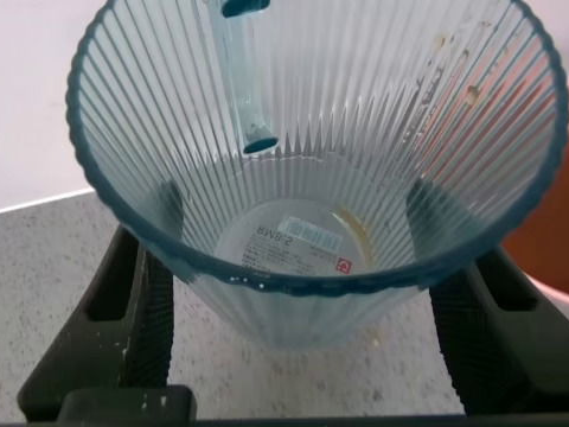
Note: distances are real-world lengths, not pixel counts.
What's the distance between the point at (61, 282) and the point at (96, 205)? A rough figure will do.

roughly 4 inches

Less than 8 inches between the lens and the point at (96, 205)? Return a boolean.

false

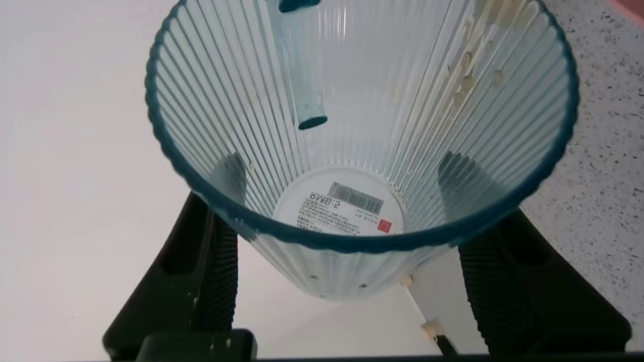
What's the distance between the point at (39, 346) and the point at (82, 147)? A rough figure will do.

roughly 18 inches

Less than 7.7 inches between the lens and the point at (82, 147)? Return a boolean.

false

